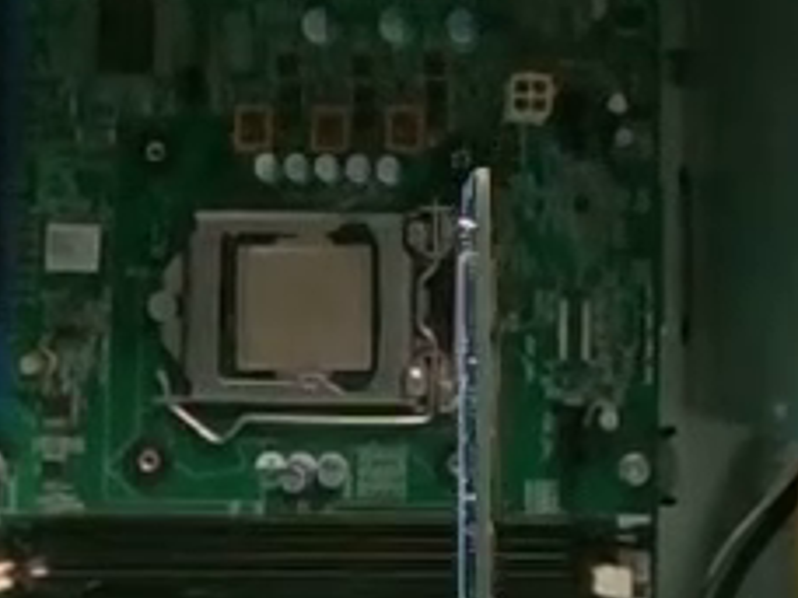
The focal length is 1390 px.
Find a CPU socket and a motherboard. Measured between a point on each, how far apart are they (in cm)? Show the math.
CPU socket: at (281, 305), depth ≈ 33.4 cm
Motherboard: at (71, 155), depth ≈ 33.9 cm
Gap in the image plane ≈ 6.3 cm
Depth gap = 33.9 − 33.4 = 0.5 cm
Straight-line distance = √(gap in the image plane² + depth gap²) = √(6.3² + 0.5²) = 6.3 cm
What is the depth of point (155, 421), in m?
0.337
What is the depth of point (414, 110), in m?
0.336
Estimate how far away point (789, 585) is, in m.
0.353
